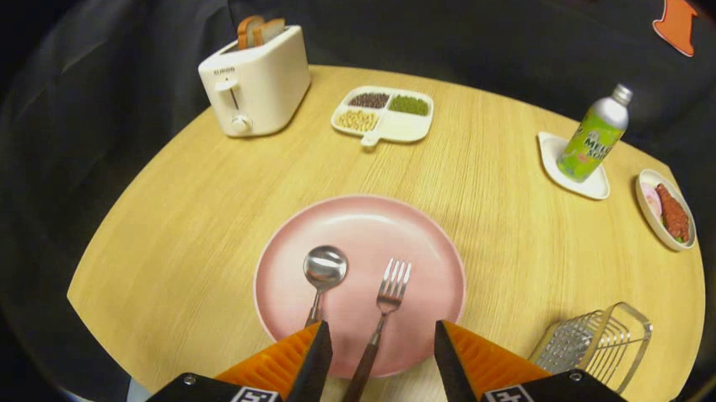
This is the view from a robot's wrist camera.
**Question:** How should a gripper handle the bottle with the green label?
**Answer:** Grip it gently but firmly around its body and keep it upright while lifting it so it doesn't tip or spill.

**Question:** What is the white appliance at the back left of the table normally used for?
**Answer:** It is normally used for toasting slices of bread.

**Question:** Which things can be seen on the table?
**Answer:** There is a toaster with bread, a divided dish of small foods, a green-labelled bottle on a small white dish, an oval dish of food, a metal mesh basket, and a pink plate with a spoon and a fork.

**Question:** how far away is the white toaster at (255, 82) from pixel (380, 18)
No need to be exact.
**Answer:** 445 millimeters.

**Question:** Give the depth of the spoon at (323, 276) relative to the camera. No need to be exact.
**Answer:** 256 millimeters.

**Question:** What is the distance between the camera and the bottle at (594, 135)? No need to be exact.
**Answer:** 262 millimeters.

